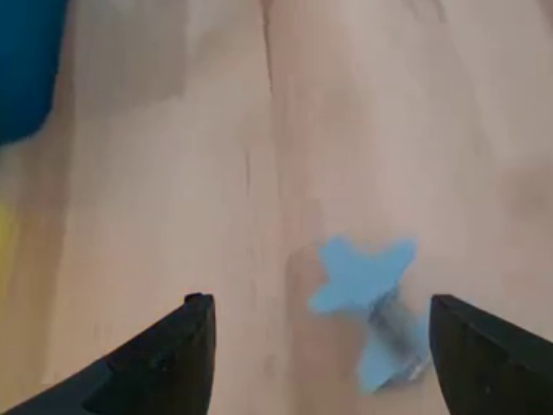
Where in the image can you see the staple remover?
[374,308]

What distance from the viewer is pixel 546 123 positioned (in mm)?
208

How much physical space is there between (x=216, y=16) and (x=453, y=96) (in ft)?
0.48

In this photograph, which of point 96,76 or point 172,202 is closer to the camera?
point 172,202

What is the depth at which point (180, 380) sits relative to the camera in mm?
78

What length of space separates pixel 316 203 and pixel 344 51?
87 mm

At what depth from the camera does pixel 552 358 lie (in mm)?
71

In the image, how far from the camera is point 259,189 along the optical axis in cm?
22.8

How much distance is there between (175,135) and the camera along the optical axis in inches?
10.13

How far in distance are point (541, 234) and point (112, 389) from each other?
0.17m

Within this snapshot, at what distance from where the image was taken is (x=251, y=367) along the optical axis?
18.9 cm

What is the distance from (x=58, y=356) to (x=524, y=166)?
0.21 m

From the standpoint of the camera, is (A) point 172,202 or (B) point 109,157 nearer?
(A) point 172,202

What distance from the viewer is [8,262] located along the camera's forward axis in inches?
9.68

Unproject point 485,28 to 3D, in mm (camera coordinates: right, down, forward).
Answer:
(99, -84, 240)

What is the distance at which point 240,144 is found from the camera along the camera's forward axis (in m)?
0.24

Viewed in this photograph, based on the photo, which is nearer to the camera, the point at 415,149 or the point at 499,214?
the point at 499,214

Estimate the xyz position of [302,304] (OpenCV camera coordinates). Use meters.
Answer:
(0.010, 0.038, 0.196)
